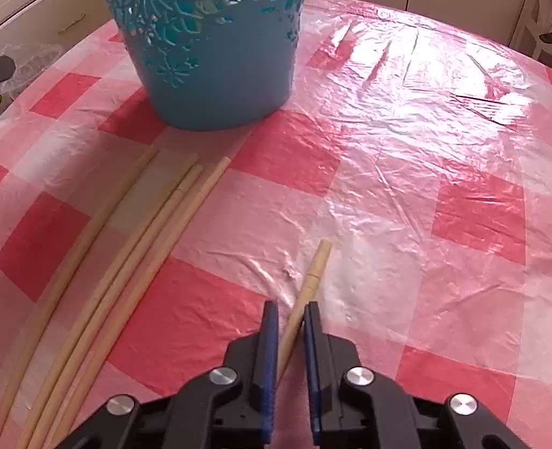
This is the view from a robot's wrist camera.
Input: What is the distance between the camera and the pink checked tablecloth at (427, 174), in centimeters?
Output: The pink checked tablecloth at (427, 174) sits about 16.5 centimeters away.
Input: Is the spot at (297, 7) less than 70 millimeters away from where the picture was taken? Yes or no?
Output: no
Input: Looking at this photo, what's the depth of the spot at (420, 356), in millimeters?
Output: It's 113 millimeters away.
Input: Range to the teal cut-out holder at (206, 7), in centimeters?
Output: 11.9 centimeters, roughly.
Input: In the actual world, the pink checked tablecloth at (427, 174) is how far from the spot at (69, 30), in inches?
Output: Close to 51.6 inches.
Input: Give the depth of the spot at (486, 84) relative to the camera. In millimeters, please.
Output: Close to 212 millimeters.
